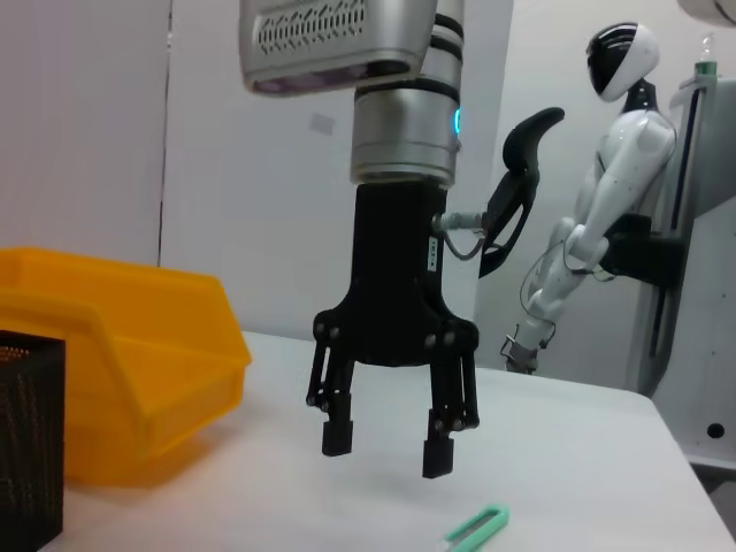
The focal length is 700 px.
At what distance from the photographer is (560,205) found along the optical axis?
7.890 feet

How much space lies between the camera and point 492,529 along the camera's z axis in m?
0.431

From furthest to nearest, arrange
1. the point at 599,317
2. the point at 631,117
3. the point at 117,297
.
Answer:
the point at 599,317
the point at 631,117
the point at 117,297

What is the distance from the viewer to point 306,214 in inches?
32.89

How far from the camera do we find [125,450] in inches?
16.46

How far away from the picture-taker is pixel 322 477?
0.482 m

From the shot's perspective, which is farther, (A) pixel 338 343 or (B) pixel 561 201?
(B) pixel 561 201

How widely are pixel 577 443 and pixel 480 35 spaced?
449 millimetres

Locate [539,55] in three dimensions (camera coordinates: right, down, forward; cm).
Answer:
(59.3, -74.1, 234.1)

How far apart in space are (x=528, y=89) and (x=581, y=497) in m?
2.079

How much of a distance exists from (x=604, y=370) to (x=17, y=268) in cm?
218.2

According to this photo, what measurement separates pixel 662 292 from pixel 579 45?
909mm

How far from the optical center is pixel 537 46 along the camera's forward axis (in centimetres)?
233.5

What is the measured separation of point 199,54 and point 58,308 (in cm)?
50.3

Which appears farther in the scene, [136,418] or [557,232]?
[557,232]

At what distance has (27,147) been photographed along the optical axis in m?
0.635

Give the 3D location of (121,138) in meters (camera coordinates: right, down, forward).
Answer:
(-0.261, -0.153, 0.770)

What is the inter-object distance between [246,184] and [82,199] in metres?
0.195

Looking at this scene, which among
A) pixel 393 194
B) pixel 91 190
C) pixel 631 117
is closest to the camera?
pixel 393 194

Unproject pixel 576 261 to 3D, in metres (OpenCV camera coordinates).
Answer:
(0.557, -0.045, 1.818)

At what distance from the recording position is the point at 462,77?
784mm

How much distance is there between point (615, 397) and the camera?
28.63 inches
